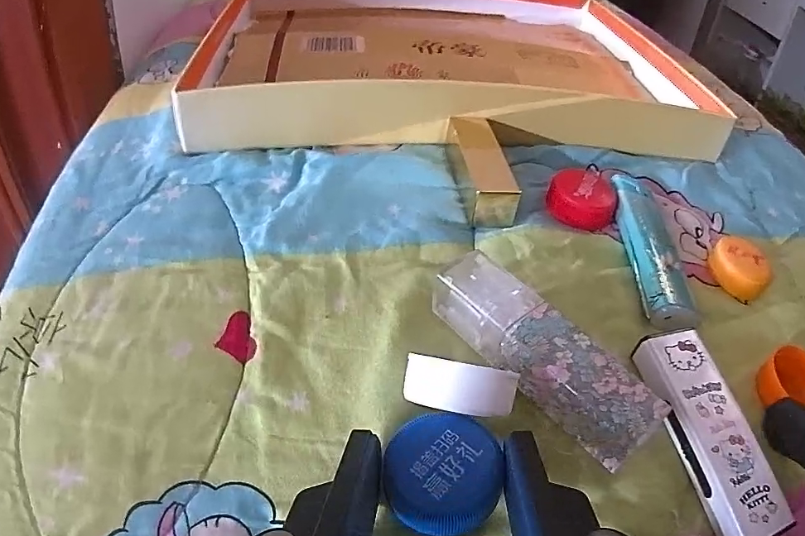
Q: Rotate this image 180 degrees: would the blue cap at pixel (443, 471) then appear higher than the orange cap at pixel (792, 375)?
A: yes
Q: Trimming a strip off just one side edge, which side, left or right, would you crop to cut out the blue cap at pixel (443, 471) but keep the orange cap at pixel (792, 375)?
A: left
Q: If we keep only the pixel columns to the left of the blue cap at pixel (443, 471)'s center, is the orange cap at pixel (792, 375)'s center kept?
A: no
